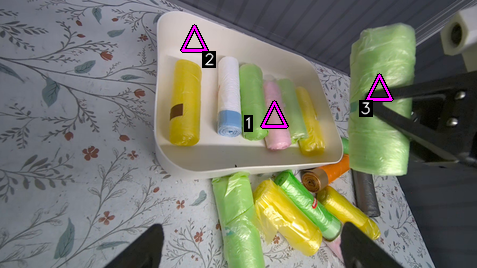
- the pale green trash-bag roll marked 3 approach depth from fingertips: 10.6 cm
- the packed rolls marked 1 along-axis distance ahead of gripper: 27.2 cm
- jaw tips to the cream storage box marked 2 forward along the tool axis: 31.6 cm
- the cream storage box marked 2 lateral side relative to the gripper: Left
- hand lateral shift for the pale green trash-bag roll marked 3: Right: 12.2 cm
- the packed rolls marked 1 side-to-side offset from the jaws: Right: 4.9 cm
